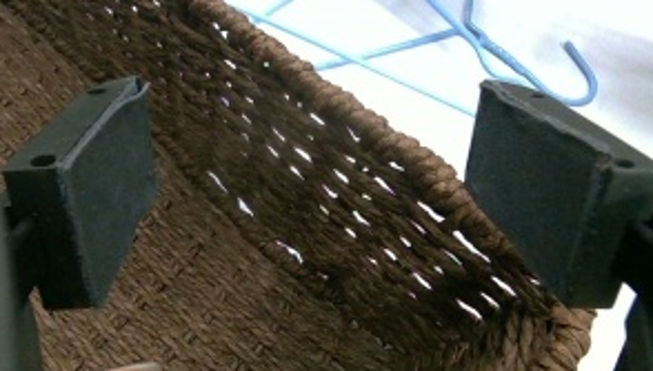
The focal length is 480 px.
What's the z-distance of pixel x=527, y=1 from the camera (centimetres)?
It's 38.6 centimetres away.
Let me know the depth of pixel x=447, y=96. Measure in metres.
Estimated at 0.317 metres.
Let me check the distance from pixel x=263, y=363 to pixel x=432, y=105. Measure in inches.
Best guess: 7.4 inches.
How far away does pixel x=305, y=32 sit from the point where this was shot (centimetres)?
The camera is 31.5 centimetres from pixel x=305, y=32.
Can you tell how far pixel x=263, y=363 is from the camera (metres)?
Somewhere near 0.210 metres.
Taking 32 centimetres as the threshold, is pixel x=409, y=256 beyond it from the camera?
no
